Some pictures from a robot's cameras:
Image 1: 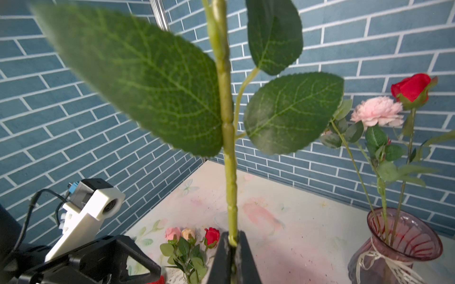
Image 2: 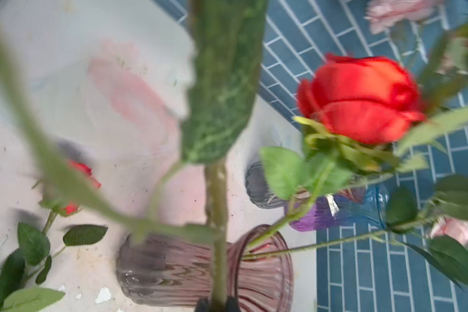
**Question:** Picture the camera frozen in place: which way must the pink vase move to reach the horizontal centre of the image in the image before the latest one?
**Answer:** Left.

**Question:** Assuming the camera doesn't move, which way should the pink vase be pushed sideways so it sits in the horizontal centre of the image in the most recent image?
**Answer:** Right.

